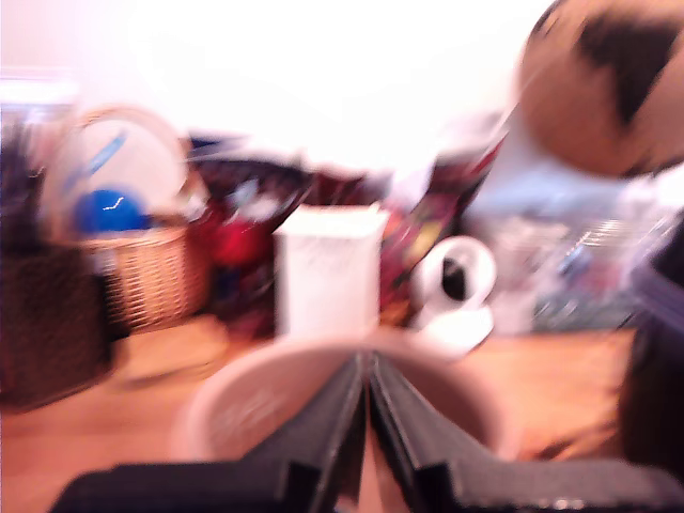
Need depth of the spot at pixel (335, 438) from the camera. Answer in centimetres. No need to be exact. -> 9
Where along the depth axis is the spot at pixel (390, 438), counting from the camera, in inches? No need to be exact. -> 4
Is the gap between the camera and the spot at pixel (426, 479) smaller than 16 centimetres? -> Yep.
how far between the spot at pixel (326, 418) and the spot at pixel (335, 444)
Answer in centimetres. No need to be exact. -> 1
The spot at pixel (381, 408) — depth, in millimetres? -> 103
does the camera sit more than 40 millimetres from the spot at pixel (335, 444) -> Yep.
